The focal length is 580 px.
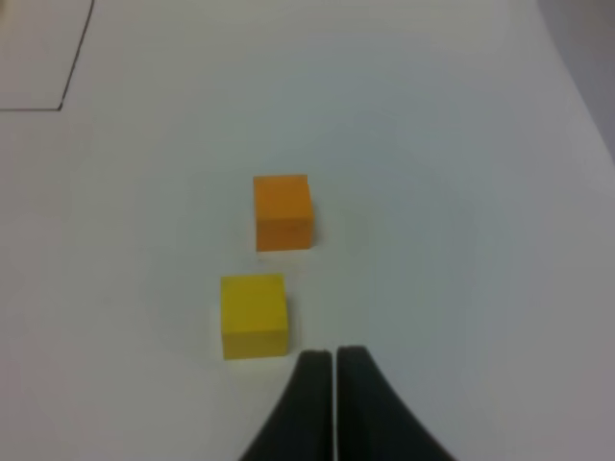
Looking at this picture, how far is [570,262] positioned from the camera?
1.496 ft

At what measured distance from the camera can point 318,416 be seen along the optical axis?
3.53 inches

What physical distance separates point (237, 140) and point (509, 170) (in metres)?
0.238

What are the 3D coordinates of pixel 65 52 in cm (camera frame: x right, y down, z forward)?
(-23.0, -16.9, 55.9)

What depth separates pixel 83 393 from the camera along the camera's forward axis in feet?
1.170

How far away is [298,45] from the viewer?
1.972 ft

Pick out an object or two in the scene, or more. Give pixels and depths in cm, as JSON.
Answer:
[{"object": "orange cube", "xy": [283, 211], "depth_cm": 40.9}]

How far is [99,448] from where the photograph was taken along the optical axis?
0.338 m

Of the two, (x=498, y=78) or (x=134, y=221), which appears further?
(x=498, y=78)

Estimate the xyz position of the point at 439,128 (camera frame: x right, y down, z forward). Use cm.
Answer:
(12.0, -9.5, 54.2)

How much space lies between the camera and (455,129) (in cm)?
54.3

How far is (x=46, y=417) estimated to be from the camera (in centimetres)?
34.6

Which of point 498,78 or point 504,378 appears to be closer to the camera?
point 504,378

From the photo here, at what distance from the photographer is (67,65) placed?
54.7 centimetres

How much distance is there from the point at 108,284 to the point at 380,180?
23.1 centimetres

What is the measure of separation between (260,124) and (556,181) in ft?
0.862

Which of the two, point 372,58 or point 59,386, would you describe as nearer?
point 59,386

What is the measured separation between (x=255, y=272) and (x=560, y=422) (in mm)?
224
